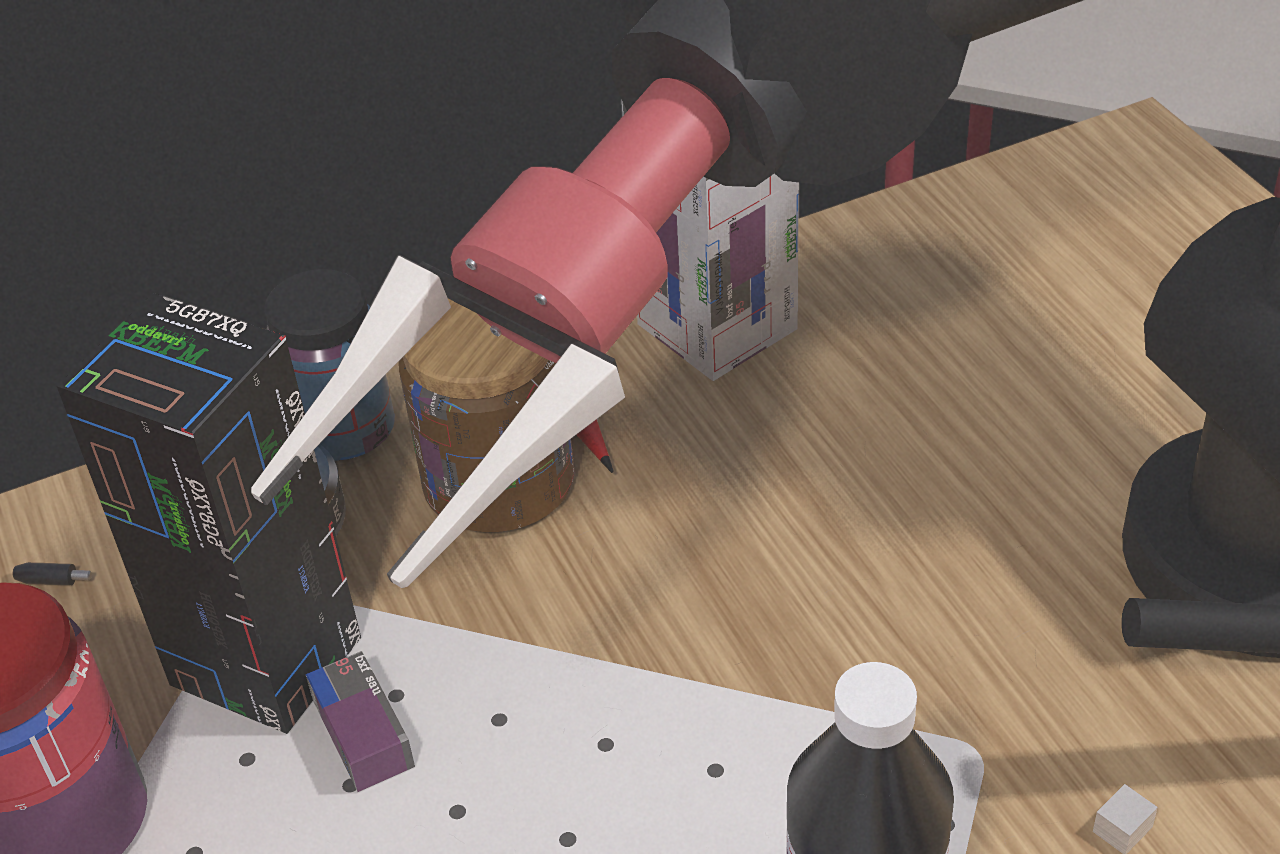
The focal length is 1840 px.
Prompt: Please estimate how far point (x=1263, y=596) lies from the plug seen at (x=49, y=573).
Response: 64.6 centimetres.

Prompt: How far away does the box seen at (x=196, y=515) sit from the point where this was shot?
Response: 83.4 centimetres.

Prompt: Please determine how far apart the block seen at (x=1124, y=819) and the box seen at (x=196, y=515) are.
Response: 45.1 centimetres.

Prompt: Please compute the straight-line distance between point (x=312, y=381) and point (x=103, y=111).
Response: 176.4 centimetres.

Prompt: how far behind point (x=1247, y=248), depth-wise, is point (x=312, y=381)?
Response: 15.7 centimetres.

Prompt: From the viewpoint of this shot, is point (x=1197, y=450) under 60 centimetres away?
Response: Nope.

